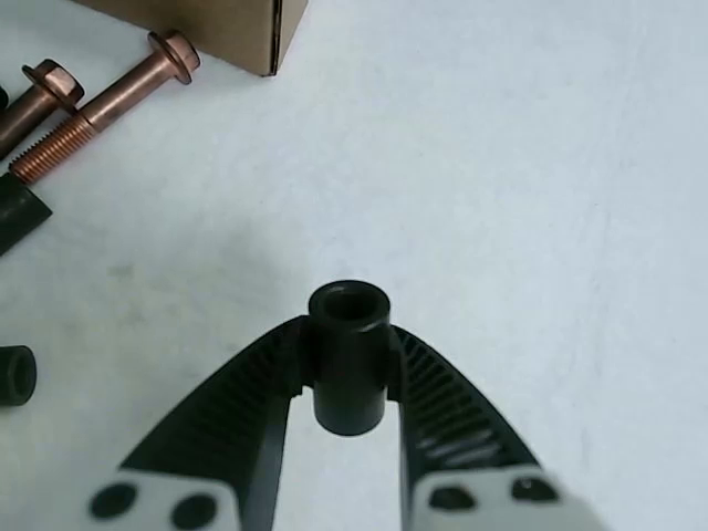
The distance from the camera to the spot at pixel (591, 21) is 25 cm.
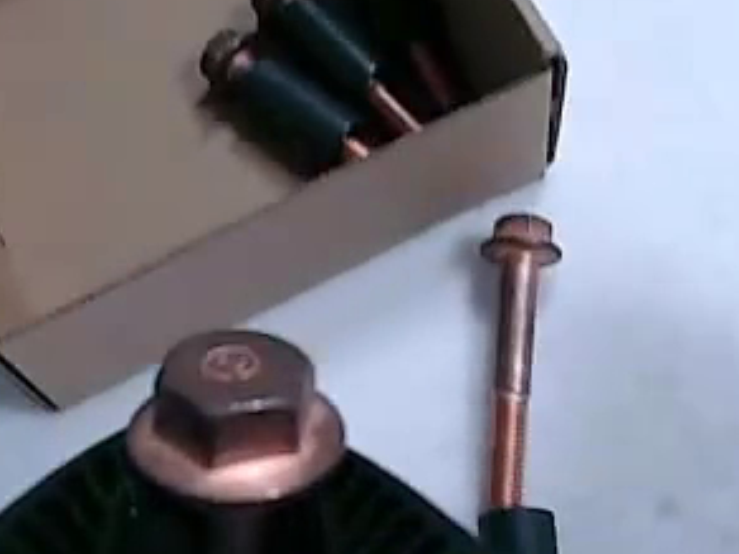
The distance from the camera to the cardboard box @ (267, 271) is 29 cm.
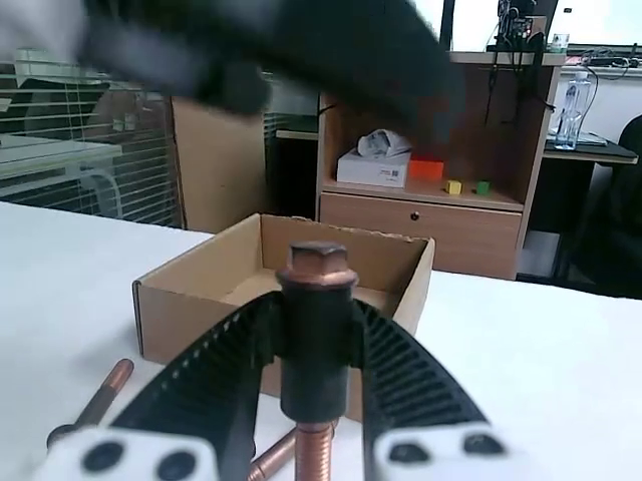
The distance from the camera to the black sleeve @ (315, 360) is 12 cm.
